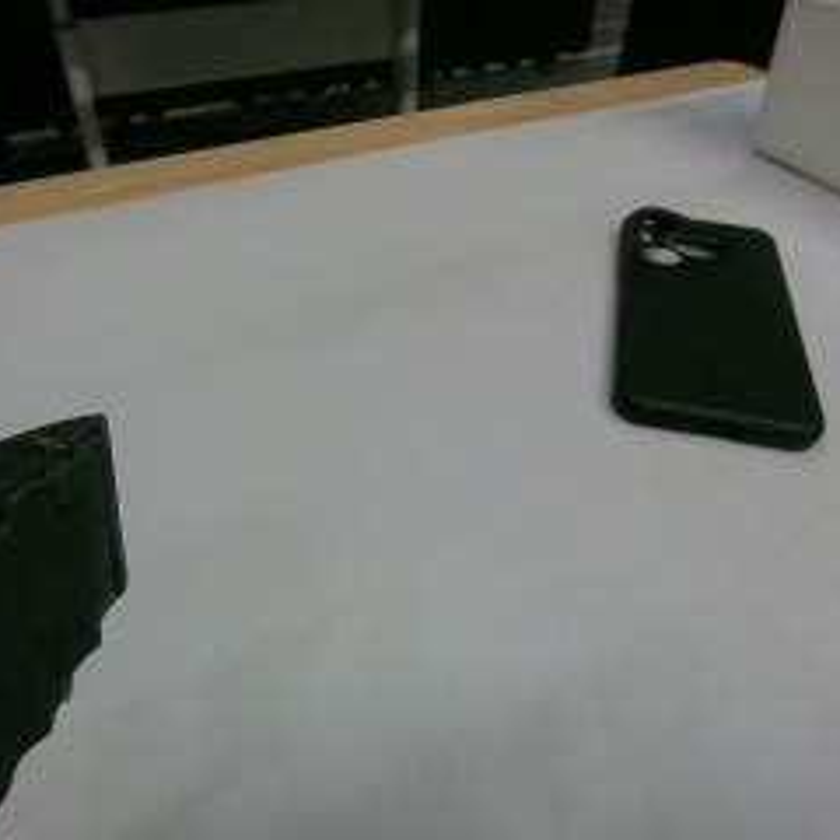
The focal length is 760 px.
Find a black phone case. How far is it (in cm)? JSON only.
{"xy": [715, 376], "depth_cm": 29.6}
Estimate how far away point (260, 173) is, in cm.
48.4
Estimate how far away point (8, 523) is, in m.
0.068
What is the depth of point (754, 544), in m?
0.244
